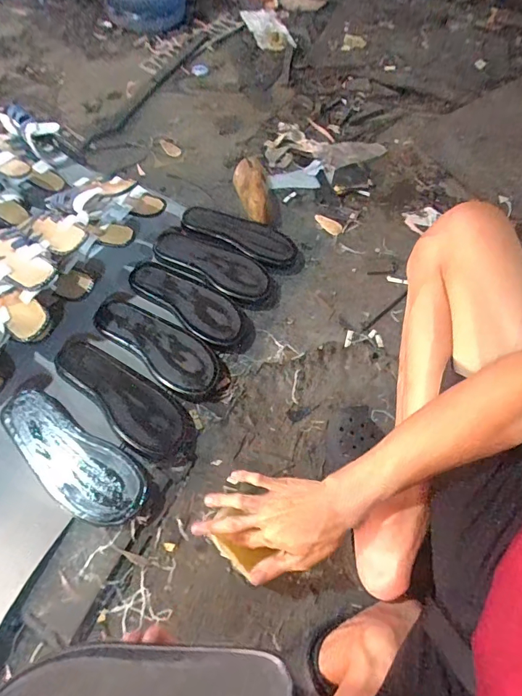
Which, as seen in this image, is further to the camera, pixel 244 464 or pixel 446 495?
pixel 244 464

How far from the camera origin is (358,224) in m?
0.950

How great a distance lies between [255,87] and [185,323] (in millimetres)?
914

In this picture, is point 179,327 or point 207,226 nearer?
point 179,327

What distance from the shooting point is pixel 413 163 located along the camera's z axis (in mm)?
1088

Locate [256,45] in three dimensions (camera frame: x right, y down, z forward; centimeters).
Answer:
(-1.4, -103.5, 141.1)

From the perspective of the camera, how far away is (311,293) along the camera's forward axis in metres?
0.845

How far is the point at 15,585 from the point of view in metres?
0.528

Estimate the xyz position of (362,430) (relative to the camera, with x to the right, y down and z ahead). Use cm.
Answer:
(15.7, 12.8, 63.8)

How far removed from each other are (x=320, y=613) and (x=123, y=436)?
1.213 ft

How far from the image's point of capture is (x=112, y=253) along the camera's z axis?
850 millimetres

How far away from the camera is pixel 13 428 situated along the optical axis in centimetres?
60.2

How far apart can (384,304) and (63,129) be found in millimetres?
937

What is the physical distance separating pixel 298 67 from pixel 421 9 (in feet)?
2.085

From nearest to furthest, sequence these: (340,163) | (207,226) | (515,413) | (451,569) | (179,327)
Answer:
(515,413)
(451,569)
(179,327)
(207,226)
(340,163)

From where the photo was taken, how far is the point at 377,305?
835 mm

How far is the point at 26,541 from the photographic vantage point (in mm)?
552

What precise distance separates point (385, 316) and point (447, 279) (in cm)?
29.9

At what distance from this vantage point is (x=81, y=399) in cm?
64.2

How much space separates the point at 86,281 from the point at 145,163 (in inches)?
18.02

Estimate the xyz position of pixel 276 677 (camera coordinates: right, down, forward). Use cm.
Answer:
(0.9, 18.9, 23.6)

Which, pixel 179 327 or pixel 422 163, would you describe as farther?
pixel 422 163

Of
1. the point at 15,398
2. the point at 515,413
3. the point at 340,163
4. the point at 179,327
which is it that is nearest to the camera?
the point at 515,413
